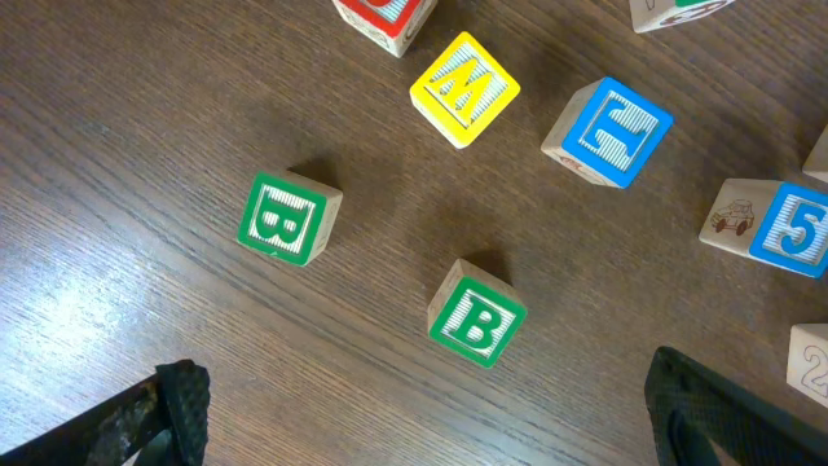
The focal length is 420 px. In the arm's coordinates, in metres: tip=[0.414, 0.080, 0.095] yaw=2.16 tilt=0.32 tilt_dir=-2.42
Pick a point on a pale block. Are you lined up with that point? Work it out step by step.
Pale block: pixel (809, 334)
Spot straight below the gripper: (422, 276)
Gap right in the picture ≈ 0.172 m
Gap up in the picture ≈ -0.021 m
Picture right, in the arm's axes = (cos(yaw), sin(yaw)) = (cos(2.16), sin(2.16)) = (-0.556, 0.831)
Picture up, in the arm's axes = (-sin(yaw), cos(yaw)) = (-0.831, -0.556)
Move = gap right × picture right + gap up × picture up = 0.172 × (-0.556, 0.831) + (-0.021) × (-0.831, -0.556) = (-0.078, 0.155) m
New position = tip + move = (0.414, 0.080) + (-0.078, 0.155) = (0.336, 0.235) m
Length of the move = √((-0.078)² + 0.155²) = 0.174 m
Lined up (within 0.02 m)? 0.174 ≥ 0.02, so no
